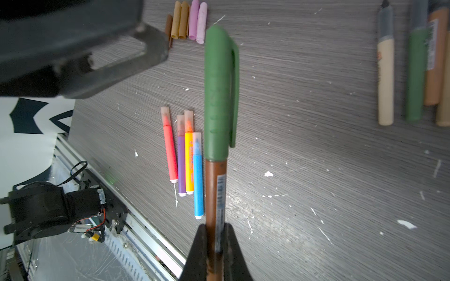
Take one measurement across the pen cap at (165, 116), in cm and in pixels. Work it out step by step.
Real span ≈ 3.4 cm
Opposite edges: (164, 106), (167, 125)
Span in the image = √((167 - 164)² + (125 - 106)²) = 19 px
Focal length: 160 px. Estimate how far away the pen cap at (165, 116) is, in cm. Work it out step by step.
Distance from the camera = focal length · real span / span in the image = 160 · 3.4 / 19 = 28.6 cm
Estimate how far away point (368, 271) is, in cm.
16.9
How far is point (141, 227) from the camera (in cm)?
33.4
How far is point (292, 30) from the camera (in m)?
0.207
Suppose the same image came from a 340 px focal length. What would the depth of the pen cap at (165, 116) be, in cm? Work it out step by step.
Distance from the camera = focal length · real span / span in the image = 340 · 3.4 / 19 = 60.8 cm
